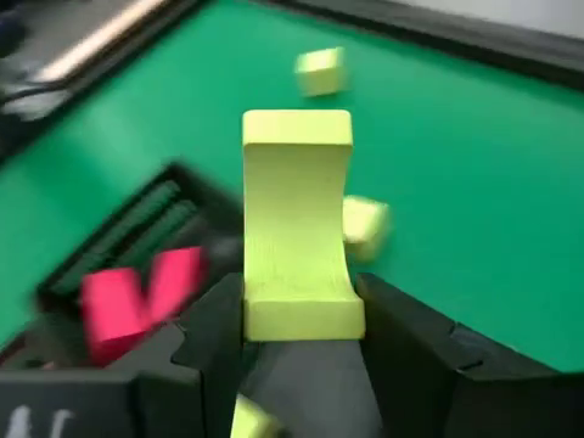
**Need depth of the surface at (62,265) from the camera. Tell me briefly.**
The distance between the lens and the surface at (62,265) is 11 inches.

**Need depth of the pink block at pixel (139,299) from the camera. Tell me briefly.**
The distance between the lens and the pink block at pixel (139,299) is 11 inches.

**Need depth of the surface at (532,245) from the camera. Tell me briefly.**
The distance between the lens and the surface at (532,245) is 10 inches.

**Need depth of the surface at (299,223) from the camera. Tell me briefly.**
The distance between the lens and the surface at (299,223) is 4 inches.

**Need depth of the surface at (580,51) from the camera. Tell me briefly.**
The distance between the lens and the surface at (580,51) is 12 inches.

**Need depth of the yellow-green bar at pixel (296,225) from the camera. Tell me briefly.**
The distance between the lens and the yellow-green bar at pixel (296,225) is 4 inches.

